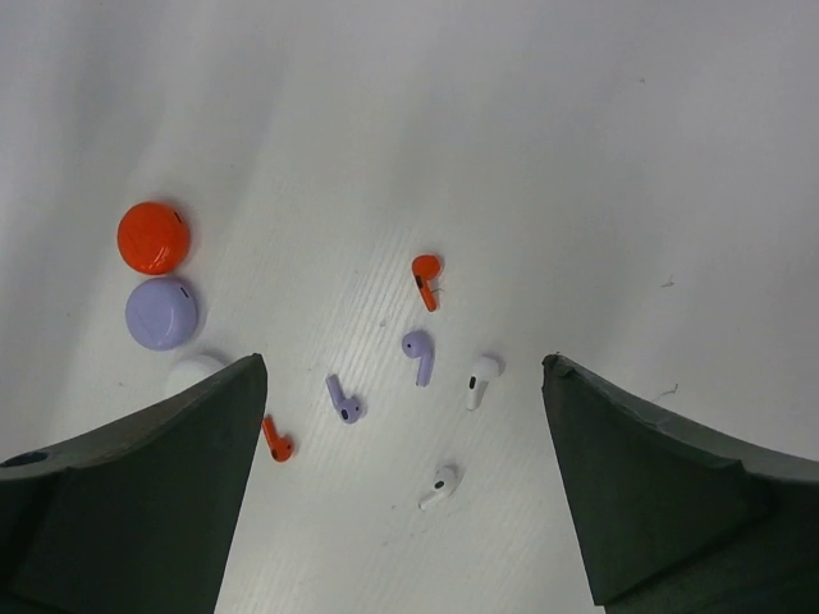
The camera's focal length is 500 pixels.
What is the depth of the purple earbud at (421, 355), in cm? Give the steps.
Physical span ≈ 3.0 cm
Edges: (412, 331), (430, 378)
Apparent span = √((430 − 412)² + (378 − 331)²) = 50 px
Distance = focal length × physical span / apparent span = 500 × 3.0 / 50 = 30.0 cm
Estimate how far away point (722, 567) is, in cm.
6.6
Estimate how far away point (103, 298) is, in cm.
36.1
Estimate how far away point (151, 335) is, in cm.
32.6
